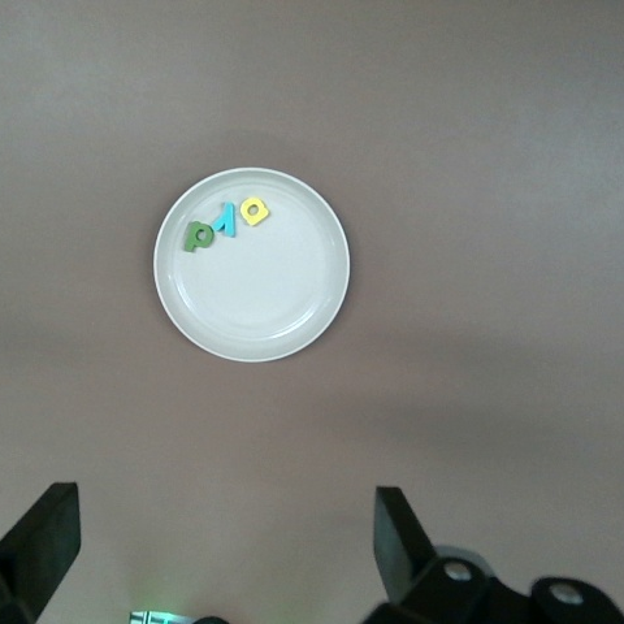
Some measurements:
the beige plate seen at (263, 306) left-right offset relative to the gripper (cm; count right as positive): 1.3
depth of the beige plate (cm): 53.9
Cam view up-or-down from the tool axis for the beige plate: up
